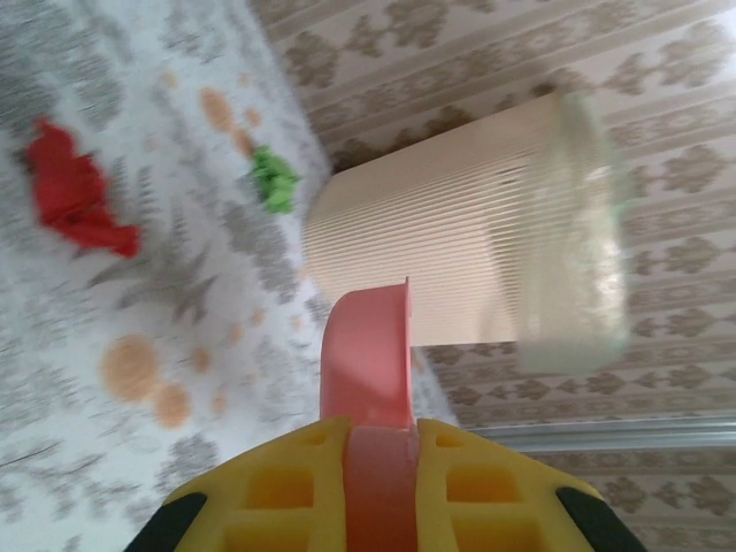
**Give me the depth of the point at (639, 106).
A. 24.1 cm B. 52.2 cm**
B.

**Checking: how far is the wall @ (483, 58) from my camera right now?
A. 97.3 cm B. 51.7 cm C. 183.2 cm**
B.

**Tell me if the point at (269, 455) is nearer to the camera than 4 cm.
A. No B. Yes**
A.

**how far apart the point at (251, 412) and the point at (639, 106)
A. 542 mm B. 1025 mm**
A.

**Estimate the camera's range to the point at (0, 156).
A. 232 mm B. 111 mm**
A.

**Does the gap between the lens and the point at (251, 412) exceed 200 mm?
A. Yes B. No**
A.

